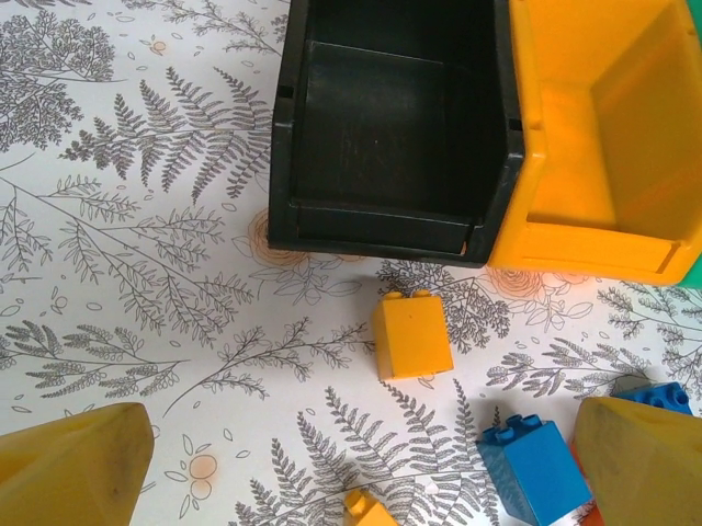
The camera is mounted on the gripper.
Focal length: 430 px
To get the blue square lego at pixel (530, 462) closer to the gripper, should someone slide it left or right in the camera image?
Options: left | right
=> left
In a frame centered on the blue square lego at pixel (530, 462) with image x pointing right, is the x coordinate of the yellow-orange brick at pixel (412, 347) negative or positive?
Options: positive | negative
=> negative
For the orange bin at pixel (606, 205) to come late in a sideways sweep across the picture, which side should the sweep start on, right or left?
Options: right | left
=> left
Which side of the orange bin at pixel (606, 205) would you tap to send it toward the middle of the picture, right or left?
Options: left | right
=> right
